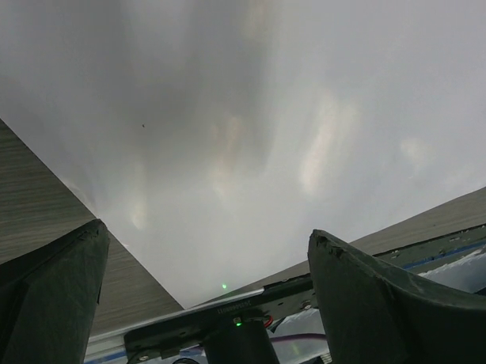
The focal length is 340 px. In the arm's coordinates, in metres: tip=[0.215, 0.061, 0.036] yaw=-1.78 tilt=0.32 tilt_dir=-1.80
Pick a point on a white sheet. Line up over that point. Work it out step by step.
White sheet: at (334, 112)
Spot straight below the gripper: (191, 187)
Gap right in the picture ≈ 0.070 m
Gap up in the picture ≈ 0.028 m
Picture right, in the arm's axes = (cos(yaw), sin(yaw)) = (cos(-1.78), sin(-1.78)) = (-0.208, -0.978)
Picture up, in the arm's axes = (-sin(yaw), cos(yaw)) = (0.978, -0.208)
Move = gap right * picture right + gap up * picture up = 0.070 * (-0.208, -0.978) + 0.028 * (0.978, -0.208) = (0.013, -0.074) m
Goal = tip + move = (0.215, 0.061) + (0.013, -0.074) = (0.228, -0.013) m
Distance to move = sqrt(0.013^2 + (-0.074)^2) = 0.075 m
Already lined up (within 0.02 m)? 0.075 >= 0.02, so no
